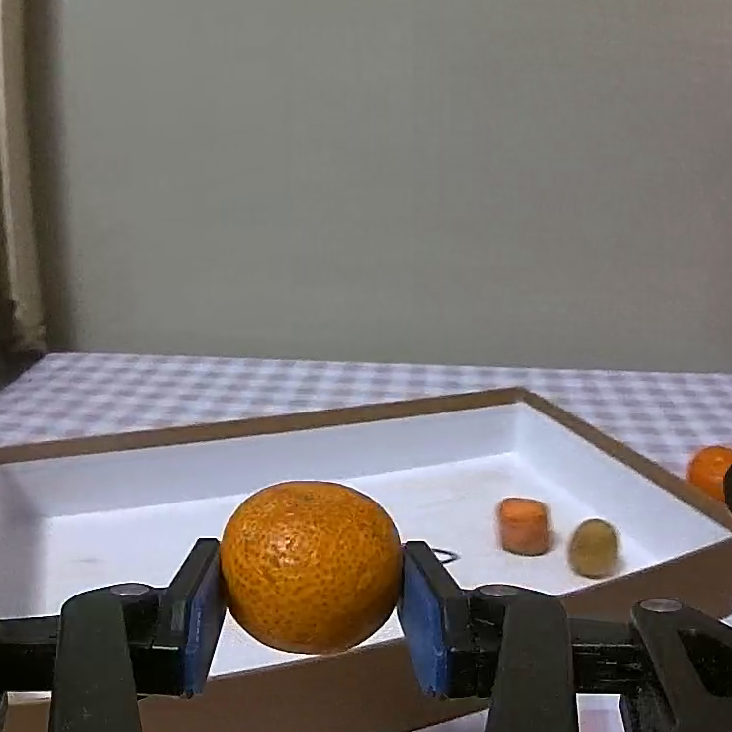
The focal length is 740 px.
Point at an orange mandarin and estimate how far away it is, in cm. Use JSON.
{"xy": [312, 565], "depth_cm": 13.2}
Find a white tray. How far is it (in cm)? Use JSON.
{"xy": [77, 499], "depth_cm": 40.0}
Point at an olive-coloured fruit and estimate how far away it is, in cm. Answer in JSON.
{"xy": [594, 548], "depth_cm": 32.7}
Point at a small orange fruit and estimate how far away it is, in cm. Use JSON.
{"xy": [524, 523], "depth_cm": 35.1}
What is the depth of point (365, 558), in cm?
13.5
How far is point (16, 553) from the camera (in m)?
0.351
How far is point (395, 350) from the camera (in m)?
0.716
